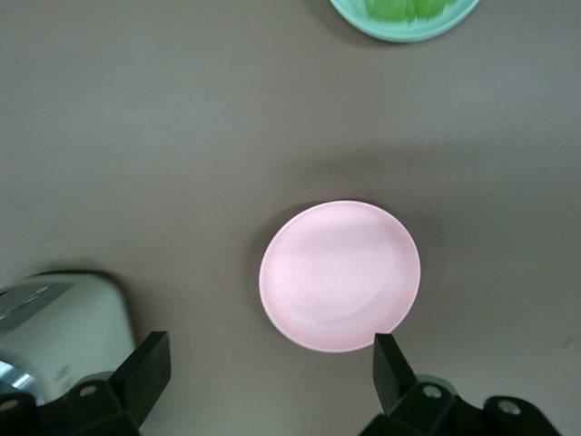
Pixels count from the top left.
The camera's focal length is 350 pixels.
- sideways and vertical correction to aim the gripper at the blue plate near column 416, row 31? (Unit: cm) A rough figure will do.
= right 14, then up 25
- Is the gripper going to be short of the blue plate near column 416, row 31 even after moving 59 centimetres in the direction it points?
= no
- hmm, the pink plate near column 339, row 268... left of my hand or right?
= right
